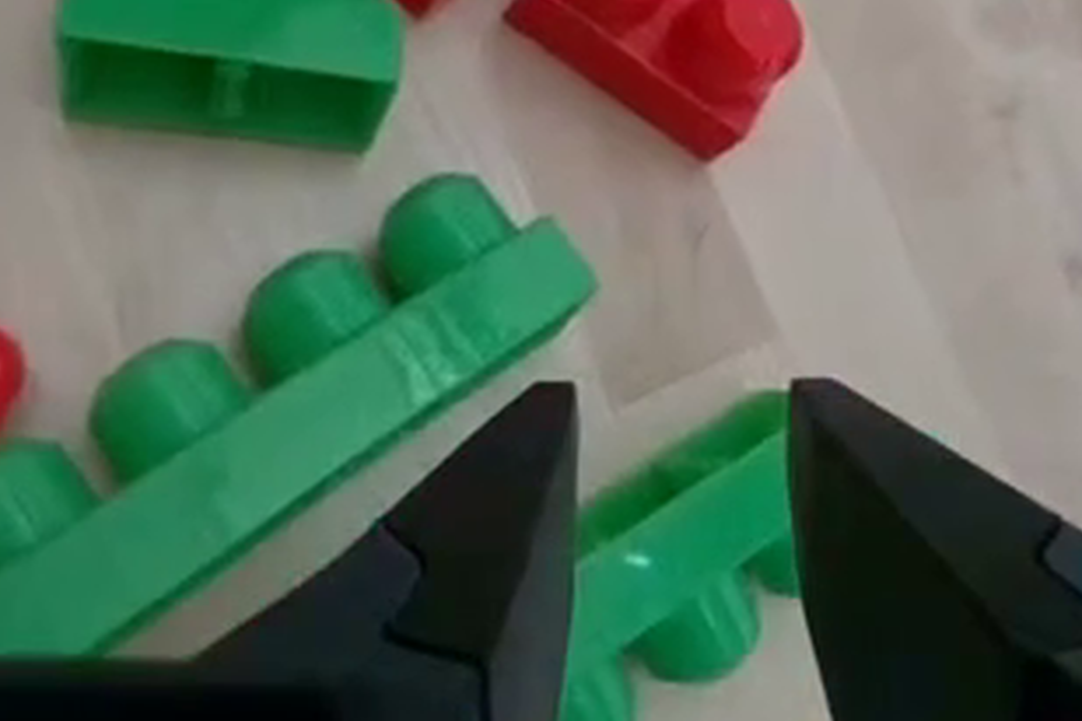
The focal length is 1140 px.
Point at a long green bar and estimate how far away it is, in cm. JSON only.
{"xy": [271, 432], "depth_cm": 19.9}
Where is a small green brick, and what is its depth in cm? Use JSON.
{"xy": [674, 554], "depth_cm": 22.0}
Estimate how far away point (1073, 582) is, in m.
0.07
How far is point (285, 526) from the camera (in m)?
0.22
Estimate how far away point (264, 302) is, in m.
0.21
